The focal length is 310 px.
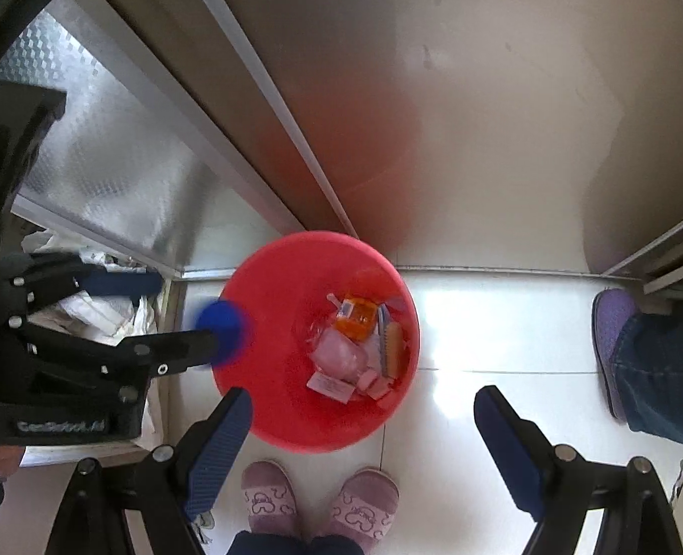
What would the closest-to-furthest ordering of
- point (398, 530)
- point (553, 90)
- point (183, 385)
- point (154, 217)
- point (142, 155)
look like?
point (553, 90)
point (142, 155)
point (154, 217)
point (398, 530)
point (183, 385)

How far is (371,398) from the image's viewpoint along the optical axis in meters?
0.405

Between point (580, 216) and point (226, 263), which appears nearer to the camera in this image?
point (580, 216)

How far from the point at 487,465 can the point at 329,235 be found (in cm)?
44.1

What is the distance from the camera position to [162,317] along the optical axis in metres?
0.531

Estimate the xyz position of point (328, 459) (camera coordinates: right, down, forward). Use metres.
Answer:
(-0.027, 0.310, 0.454)

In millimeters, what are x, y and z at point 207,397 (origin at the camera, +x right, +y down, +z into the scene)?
(-266, 226, 518)

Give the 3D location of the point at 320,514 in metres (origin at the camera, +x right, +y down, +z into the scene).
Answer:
(-0.046, 0.421, 0.423)

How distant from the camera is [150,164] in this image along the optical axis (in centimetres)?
20.7

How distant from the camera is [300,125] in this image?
0.576 ft

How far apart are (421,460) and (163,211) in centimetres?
51.4

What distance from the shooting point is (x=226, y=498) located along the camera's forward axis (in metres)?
0.471

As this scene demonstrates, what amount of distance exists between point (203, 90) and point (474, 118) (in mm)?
158

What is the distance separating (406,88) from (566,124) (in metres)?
0.102

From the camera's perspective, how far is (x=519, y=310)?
17.78 inches

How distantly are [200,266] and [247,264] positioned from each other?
0.873 ft

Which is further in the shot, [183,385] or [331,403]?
[183,385]

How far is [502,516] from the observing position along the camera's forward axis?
348 millimetres

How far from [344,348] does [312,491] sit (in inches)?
11.35

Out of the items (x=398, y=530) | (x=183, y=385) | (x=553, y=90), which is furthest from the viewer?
(x=183, y=385)

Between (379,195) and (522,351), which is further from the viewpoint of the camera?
(522,351)

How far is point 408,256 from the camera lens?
1.326 ft

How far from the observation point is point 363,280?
0.366m
